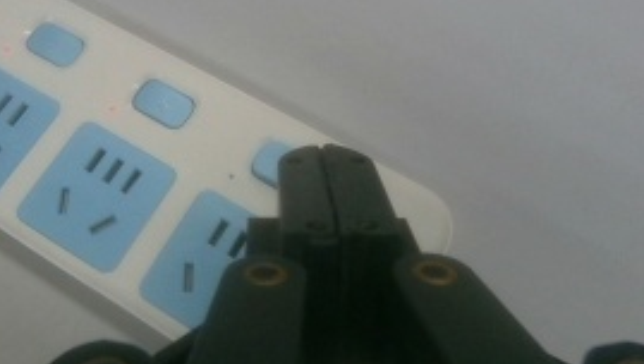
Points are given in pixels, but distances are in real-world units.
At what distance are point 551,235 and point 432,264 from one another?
0.122 meters

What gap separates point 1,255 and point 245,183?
0.088 metres

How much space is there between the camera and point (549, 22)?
0.681 feet

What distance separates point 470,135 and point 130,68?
0.389 ft

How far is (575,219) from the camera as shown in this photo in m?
0.185

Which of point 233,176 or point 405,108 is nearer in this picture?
point 233,176

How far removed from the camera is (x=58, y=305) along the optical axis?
16.0cm

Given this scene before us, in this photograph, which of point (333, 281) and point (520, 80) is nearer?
point (333, 281)

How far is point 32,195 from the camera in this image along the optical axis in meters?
0.140

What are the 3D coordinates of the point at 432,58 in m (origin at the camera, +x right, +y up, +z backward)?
(0.041, 0.047, -0.198)

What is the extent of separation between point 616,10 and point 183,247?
19.0cm

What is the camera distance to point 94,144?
147mm

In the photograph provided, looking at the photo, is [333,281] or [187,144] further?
[187,144]

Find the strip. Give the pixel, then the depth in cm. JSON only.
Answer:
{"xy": [41, 164], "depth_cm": 14.3}

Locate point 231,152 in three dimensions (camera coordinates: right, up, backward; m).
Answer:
(-0.027, 0.009, -0.150)

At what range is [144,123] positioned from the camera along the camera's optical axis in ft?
0.492

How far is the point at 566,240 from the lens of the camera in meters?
0.182

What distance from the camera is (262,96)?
18.8 cm
